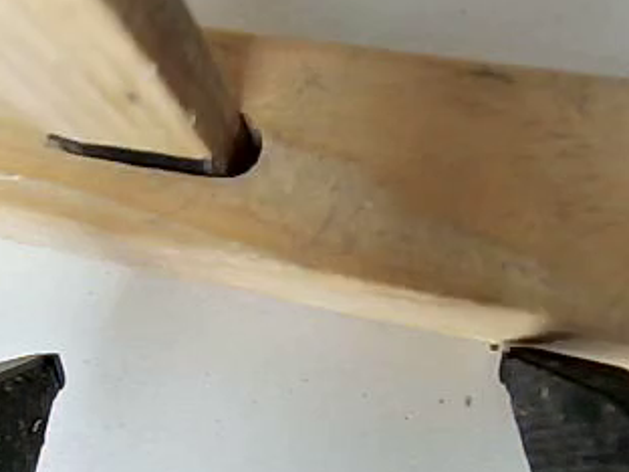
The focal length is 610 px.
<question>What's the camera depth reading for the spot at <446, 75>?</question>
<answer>roughly 3.7 inches</answer>
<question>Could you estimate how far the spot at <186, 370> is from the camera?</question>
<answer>roughly 4.2 inches</answer>
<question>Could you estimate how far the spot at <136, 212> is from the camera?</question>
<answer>roughly 3.6 inches</answer>
